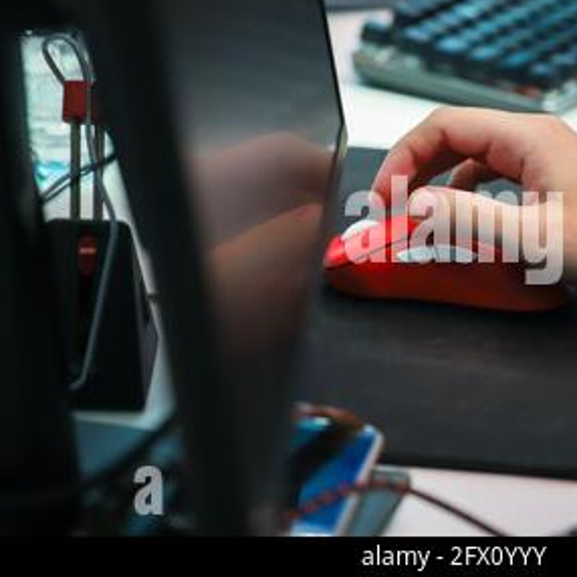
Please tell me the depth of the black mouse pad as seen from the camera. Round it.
~1.16 m.
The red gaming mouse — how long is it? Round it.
~0.12 m.
